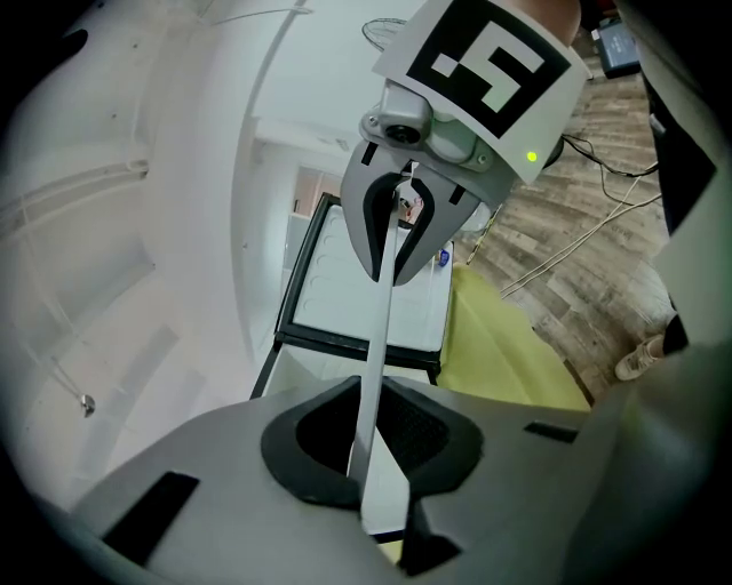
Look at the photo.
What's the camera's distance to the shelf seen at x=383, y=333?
4.1 in
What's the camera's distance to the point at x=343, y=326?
16.5 in
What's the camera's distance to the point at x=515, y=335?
16.0 in
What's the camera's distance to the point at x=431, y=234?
4.7 in
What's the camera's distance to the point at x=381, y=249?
5.6 in
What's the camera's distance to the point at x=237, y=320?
75.8 in
